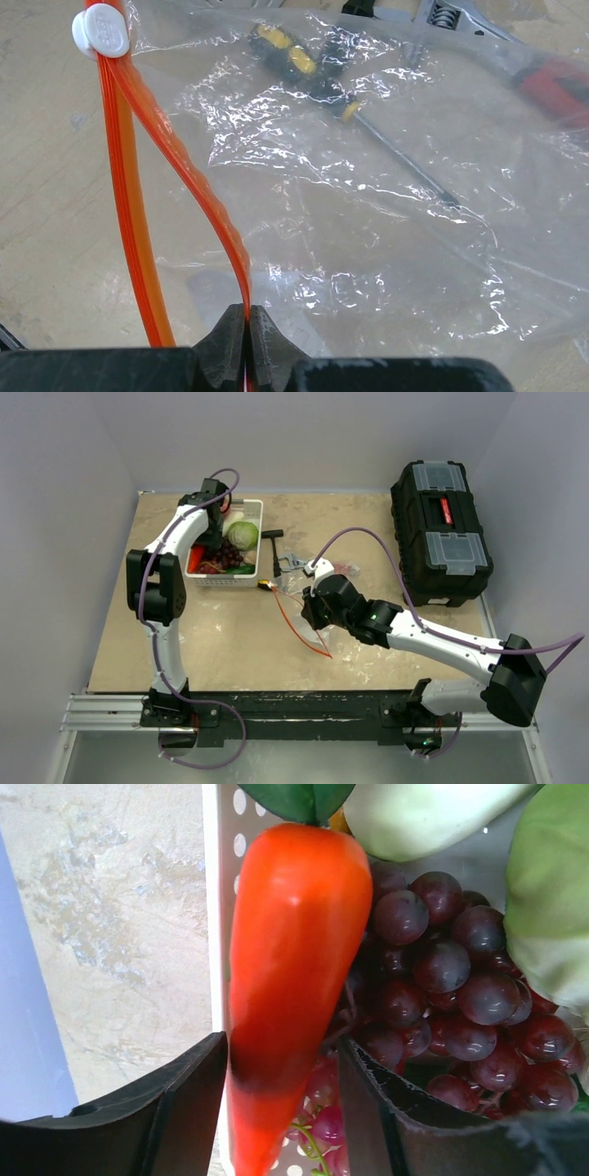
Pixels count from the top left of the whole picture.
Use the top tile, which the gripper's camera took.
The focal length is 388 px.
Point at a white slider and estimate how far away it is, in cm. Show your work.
Location: (100, 32)
Edges: (72, 37), (126, 27)
Size in the image = √((126 − 72)² + (37 − 27)²) = 55 px
Physical size ≈ 1.6 cm
Depth = focal length × physical size / size in the image = 388 × 1.6 / 55 = 11.3 cm
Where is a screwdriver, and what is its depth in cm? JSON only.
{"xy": [314, 72], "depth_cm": 30.3}
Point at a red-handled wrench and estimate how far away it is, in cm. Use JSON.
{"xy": [573, 90], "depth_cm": 25.2}
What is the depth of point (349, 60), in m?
0.30
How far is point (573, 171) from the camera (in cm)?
25.6
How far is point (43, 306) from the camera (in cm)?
32.3
